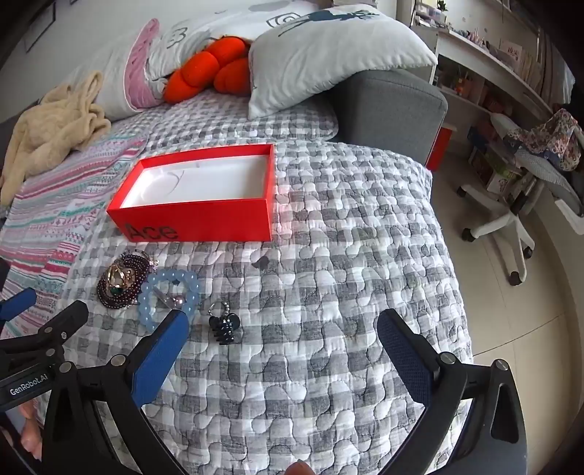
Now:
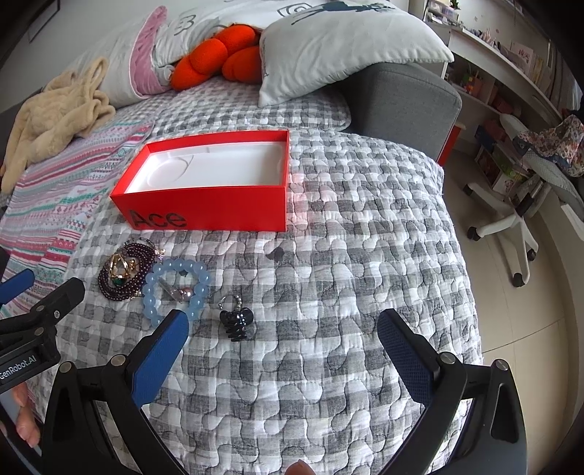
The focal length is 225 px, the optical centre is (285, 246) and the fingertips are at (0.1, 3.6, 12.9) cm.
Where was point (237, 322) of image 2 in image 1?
[224, 326]
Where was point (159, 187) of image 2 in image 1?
[152, 201]
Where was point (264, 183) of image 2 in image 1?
[249, 196]
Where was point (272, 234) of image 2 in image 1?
[258, 244]
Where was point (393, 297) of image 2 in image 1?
[375, 301]
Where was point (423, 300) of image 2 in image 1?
[406, 302]
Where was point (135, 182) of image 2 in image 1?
[130, 197]
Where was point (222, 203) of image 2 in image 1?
[210, 216]
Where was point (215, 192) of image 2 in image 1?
[204, 205]
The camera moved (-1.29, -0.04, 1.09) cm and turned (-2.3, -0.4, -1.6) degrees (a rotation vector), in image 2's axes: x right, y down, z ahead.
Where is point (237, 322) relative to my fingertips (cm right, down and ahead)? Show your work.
Same point in image 1: (224, 326)
Lens distortion: too large to triangulate
Estimated depth ~ 14.9 cm
Right of the camera ~ -3.3 cm
Down from the camera ~ 5.3 cm
From the fingertips = (right, down, depth) - fingertips = (-3.3, 5.3, 14.9) - (0.1, 3.6, 12.9) = (-3.4, 1.7, 2.0) cm
Between the fingers? no
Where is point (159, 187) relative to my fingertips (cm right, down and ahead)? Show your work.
Same point in image 1: (152, 201)
Lens distortion: too large to triangulate
Estimated depth ~ 20.9 cm
Right of the camera ~ -13.6 cm
Down from the camera ~ -6.4 cm
From the fingertips = (right, down, depth) - fingertips = (-13.6, -6.4, 20.9) - (0.1, 3.6, 12.9) = (-13.7, -10.0, 8.0) cm
Between the fingers? no
